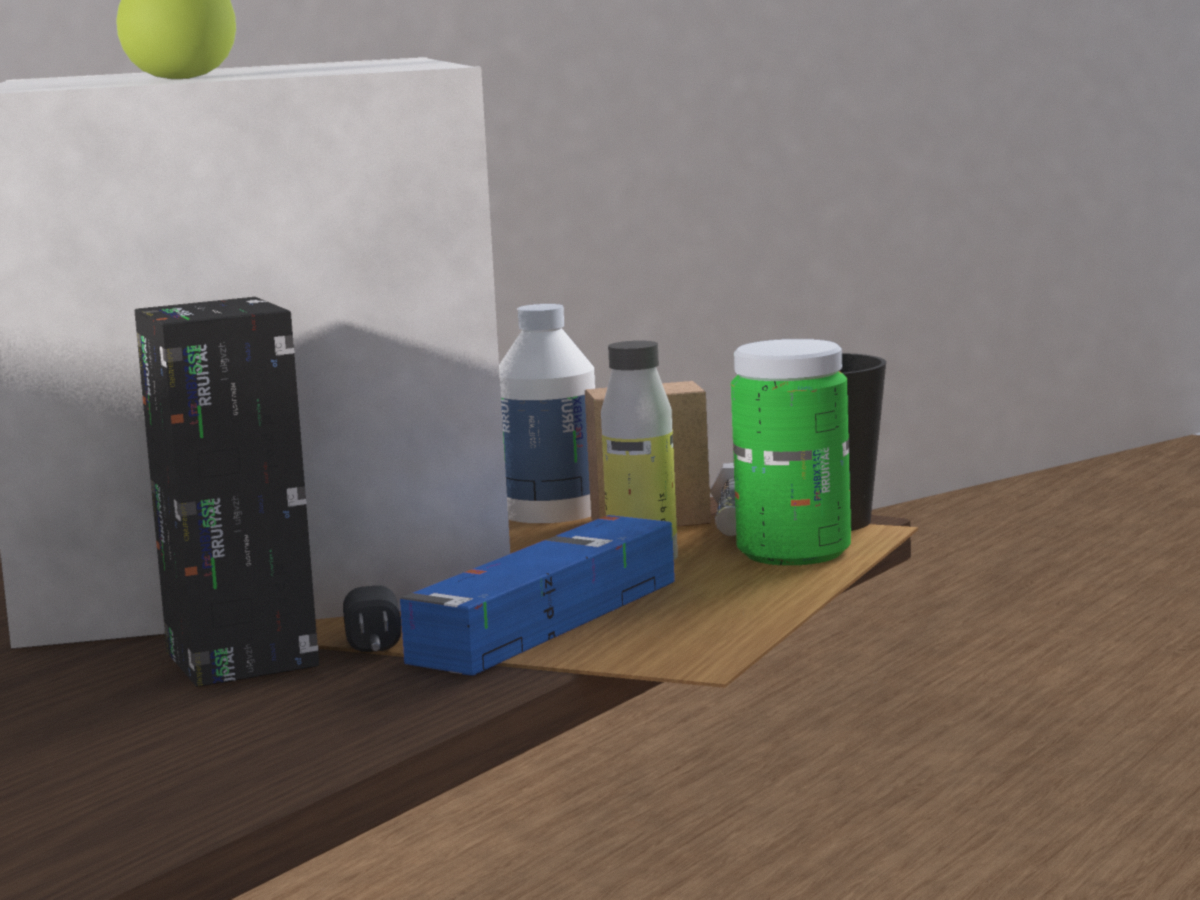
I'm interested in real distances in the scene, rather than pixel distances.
(1) Based on this photo, what's the distance between pixel (495, 232) and pixel (363, 377)?
Solution: 3.24m
(2) what is distance between the bottle at pixel (638, 437) and the charger at pixel (371, 618)
Solution: 0.22m
(3) I'd like the distance from the camera to the box at pixel (535, 594).
Solution: 1.13m
(4) Check whether the distance from the camera to the charger at pixel (371, 618) exceeds 2m.
Solution: No
(5) What's the front-to-back distance from pixel (363, 377) to pixel (495, 232), relative to the camera?
Solution: 3.21m
(6) Depth of the bottle at pixel (638, 437) from the viewer?
Solution: 1.27m
